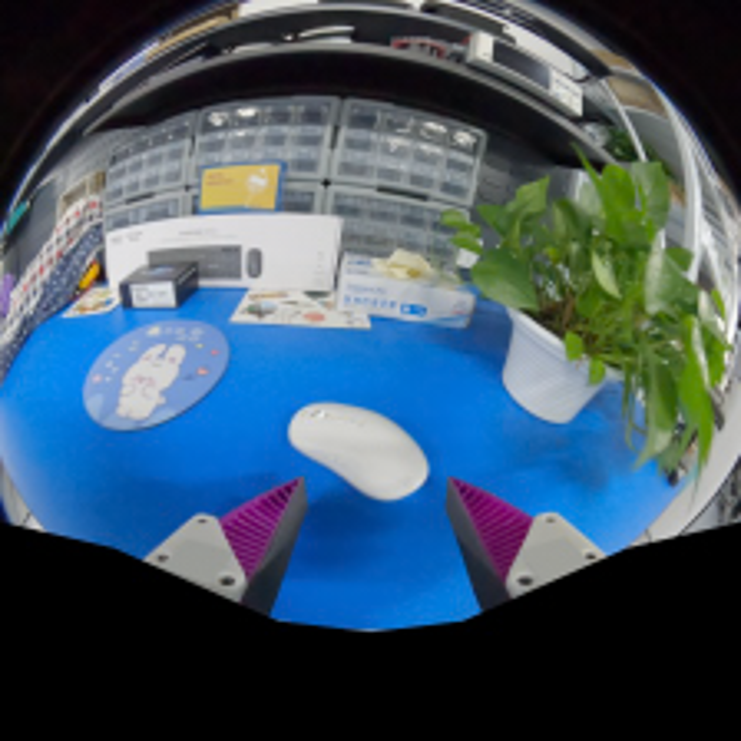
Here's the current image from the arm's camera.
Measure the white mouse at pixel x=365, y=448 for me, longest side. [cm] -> about 11 cm
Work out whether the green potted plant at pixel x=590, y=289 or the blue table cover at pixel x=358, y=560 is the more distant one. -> the green potted plant
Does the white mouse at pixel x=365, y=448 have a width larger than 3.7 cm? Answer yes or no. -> yes
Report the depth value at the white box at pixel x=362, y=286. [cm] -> about 42 cm
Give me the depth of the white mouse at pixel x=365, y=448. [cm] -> about 21 cm
